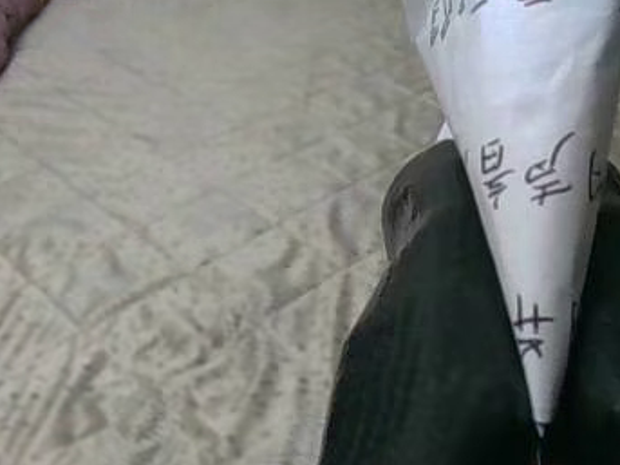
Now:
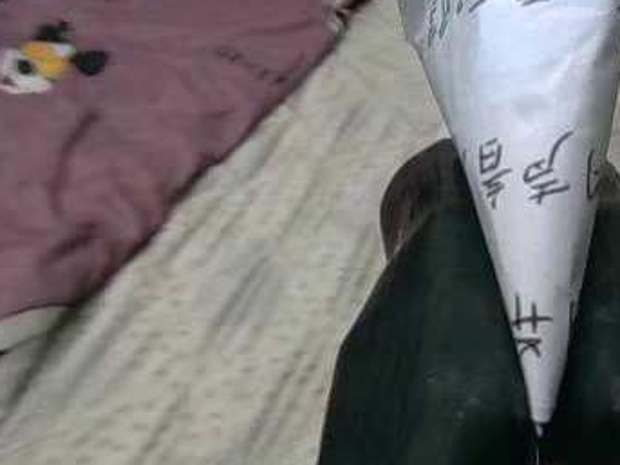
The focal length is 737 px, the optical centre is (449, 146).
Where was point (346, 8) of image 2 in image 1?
out of view
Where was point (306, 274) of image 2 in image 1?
out of view
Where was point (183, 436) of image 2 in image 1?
out of view
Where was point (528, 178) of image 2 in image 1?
moved
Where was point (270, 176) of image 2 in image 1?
out of view
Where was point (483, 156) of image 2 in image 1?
moved
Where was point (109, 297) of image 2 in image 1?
out of view
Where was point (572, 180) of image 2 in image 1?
moved
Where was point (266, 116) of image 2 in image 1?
out of view
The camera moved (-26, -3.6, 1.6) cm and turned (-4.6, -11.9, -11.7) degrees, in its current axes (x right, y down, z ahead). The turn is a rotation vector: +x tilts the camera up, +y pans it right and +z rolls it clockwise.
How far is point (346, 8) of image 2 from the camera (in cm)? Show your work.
Match in image 1: out of view, so can't triangulate
Depth by eye: about 95.2 cm
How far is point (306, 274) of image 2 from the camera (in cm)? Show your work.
Match in image 1: out of view, so can't triangulate
Depth by eye: about 60.1 cm
